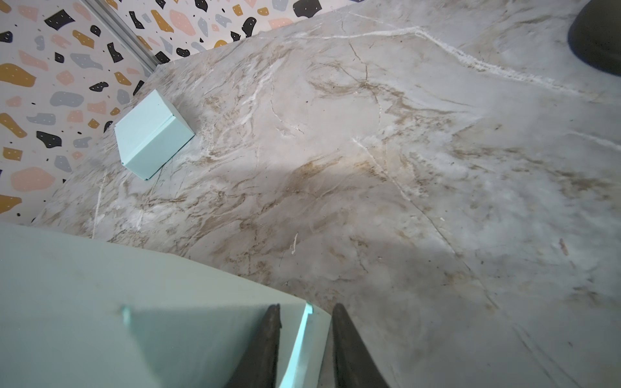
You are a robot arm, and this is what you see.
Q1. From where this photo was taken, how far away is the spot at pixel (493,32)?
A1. 22.4 centimeters

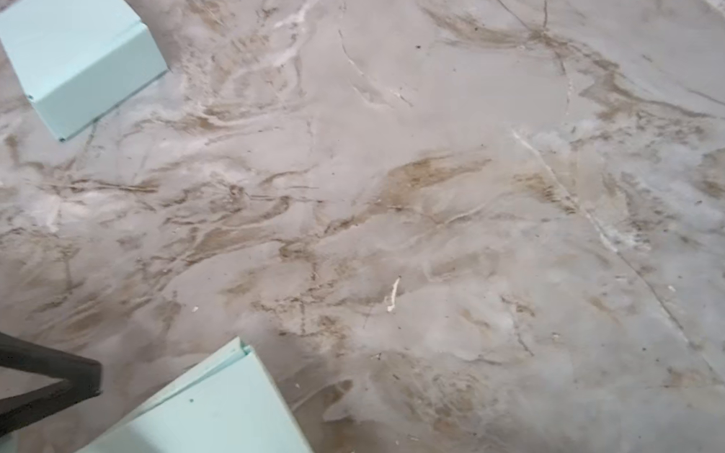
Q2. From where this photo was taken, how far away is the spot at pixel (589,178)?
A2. 27.5 centimeters

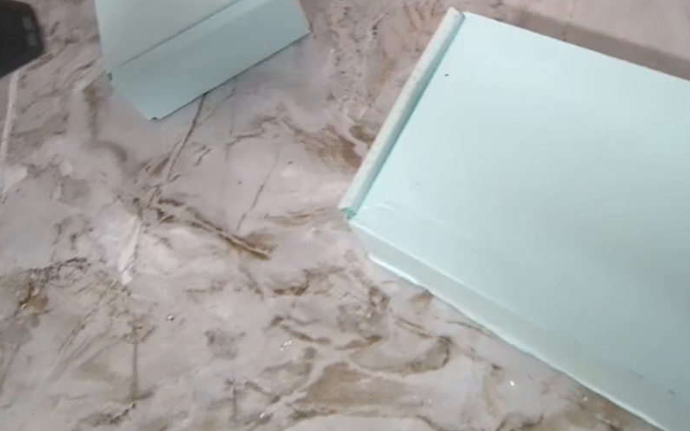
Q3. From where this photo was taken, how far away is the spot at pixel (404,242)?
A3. 22.4 centimeters

